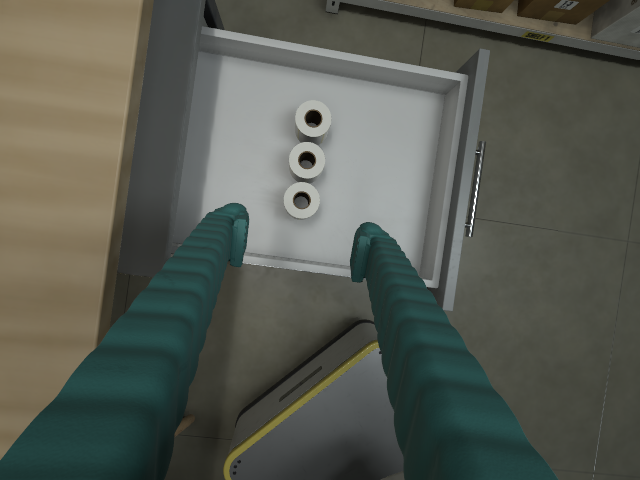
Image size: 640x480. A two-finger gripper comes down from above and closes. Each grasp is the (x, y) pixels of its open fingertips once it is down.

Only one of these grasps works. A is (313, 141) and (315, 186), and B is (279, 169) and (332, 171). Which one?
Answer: B

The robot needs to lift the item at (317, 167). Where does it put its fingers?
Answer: [[283, 159], [329, 169]]

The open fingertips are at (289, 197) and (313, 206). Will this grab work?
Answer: No

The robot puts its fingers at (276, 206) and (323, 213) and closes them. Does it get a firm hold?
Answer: Yes

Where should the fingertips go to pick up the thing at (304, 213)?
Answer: [[278, 195], [323, 208]]

